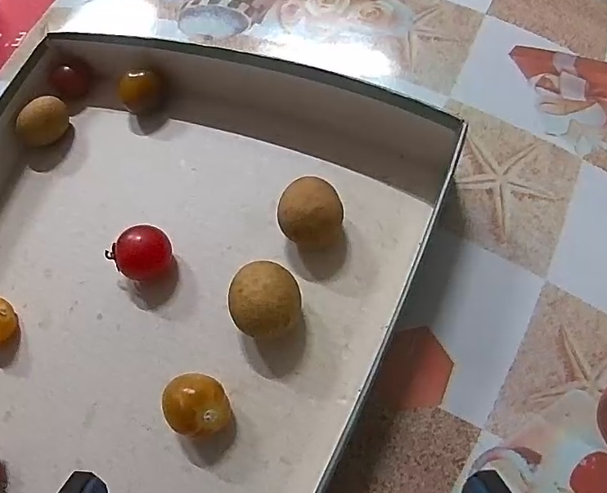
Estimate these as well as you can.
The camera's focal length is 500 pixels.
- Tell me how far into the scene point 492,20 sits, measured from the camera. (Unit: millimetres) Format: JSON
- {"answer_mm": 230}
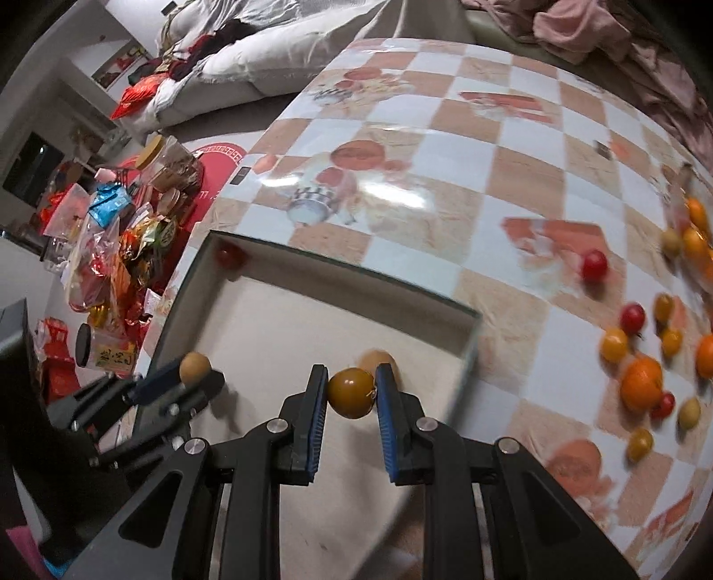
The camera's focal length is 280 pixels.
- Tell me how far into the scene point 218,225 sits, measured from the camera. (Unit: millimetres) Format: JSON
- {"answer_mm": 247}
